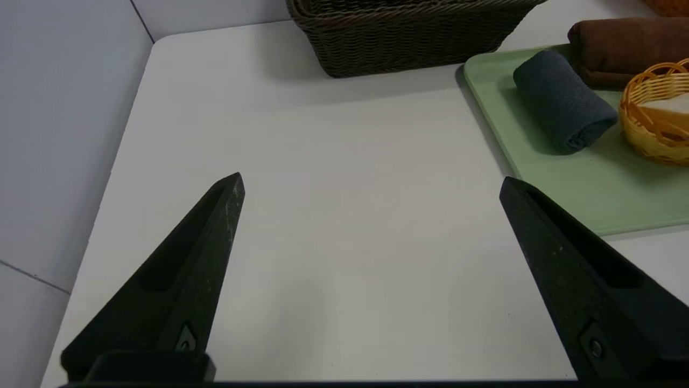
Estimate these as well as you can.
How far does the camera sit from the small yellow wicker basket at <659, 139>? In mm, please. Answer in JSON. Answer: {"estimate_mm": 311}
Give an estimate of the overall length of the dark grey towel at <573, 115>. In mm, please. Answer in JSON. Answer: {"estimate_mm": 114}
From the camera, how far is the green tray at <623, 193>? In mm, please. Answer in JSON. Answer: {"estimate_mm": 329}
